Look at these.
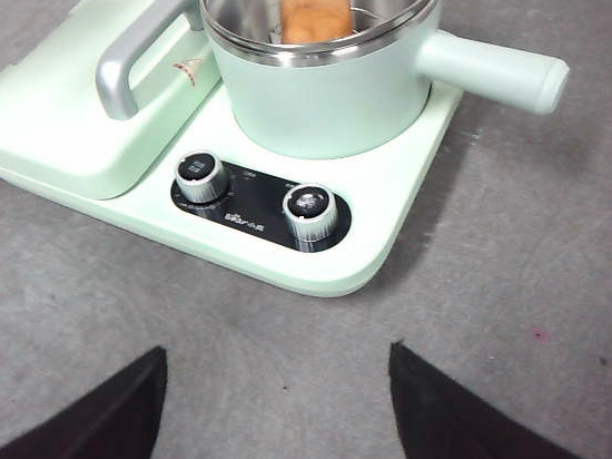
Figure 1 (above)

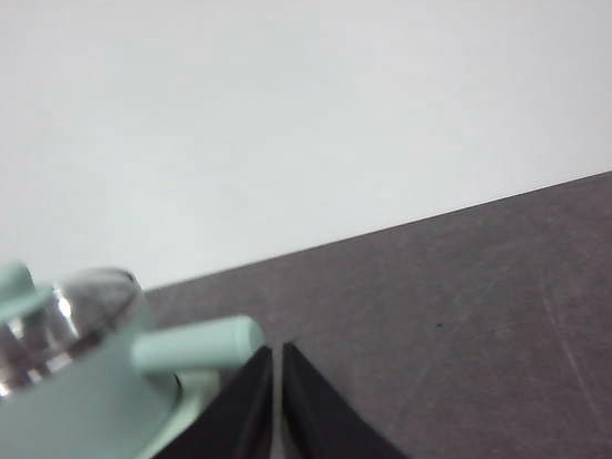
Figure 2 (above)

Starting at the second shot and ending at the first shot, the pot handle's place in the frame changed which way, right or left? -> Right
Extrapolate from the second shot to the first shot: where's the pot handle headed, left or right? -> Right
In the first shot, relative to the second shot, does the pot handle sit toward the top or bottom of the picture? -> Top
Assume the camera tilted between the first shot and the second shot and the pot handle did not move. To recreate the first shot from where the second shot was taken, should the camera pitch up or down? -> Down
